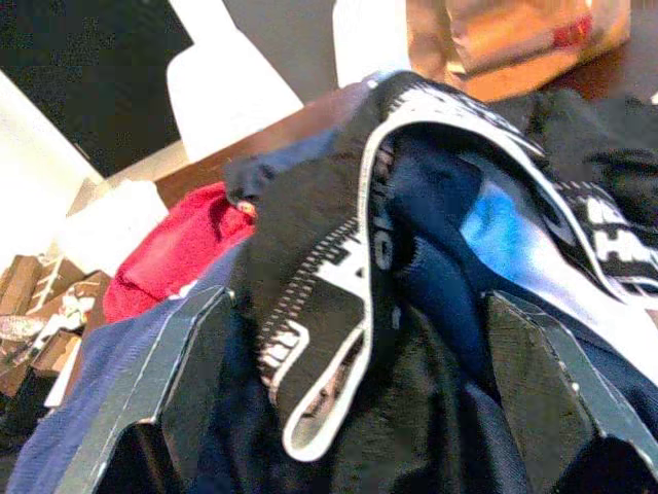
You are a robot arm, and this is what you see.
Give me the range from the camera to the spot at pixel column 443, row 216. I'd say 0.105 m.
How far back from the lens is the spot at pixel column 96, row 452? Looks like 0.061 m.
Estimate how far from the lens the spot at pixel column 410, row 191 is. The depth is 0.099 m.
0.5 m — is the spot at pixel column 176, row 290 closer than that to the camera? Yes
